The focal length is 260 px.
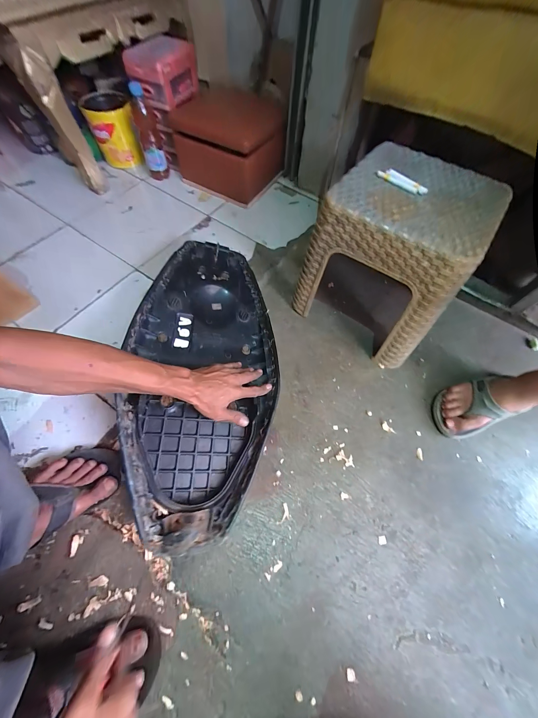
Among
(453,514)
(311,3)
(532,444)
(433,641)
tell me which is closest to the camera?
(433,641)

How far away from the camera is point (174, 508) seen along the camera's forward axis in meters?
0.424

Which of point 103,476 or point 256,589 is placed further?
point 103,476

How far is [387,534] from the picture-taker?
0.477 m

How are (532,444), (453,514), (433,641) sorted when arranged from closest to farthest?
1. (433,641)
2. (453,514)
3. (532,444)

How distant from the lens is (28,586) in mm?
425

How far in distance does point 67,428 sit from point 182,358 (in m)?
0.273

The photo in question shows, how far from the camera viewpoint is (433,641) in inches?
16.20

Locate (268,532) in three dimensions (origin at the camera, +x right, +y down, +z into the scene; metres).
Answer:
(0.000, 0.313, 0.471)

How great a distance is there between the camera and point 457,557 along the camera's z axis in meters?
0.463

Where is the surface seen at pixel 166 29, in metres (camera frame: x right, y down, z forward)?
(-0.283, -0.905, 0.718)

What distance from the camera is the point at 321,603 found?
42.6cm

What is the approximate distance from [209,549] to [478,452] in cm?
56.5

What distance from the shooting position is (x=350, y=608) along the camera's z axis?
42.4cm

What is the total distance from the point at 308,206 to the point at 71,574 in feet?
3.573

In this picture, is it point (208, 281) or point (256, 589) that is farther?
point (208, 281)

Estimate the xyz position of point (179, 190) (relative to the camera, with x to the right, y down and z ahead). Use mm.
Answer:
(-297, -558, 867)

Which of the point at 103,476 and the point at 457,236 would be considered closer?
the point at 457,236

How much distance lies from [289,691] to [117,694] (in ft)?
0.824

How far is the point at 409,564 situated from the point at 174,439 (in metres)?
0.468

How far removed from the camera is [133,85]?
0.707 metres

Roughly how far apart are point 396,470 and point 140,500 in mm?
473

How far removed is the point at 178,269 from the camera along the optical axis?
632 millimetres
